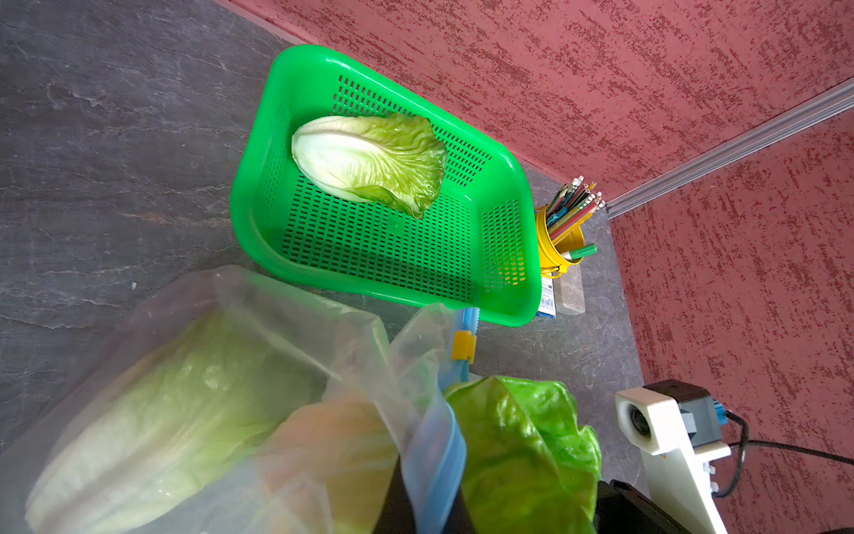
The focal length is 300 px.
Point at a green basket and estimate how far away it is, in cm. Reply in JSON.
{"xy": [461, 258], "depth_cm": 48.5}
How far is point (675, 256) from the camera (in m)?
0.721
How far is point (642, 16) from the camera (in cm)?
43.2
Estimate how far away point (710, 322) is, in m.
0.642
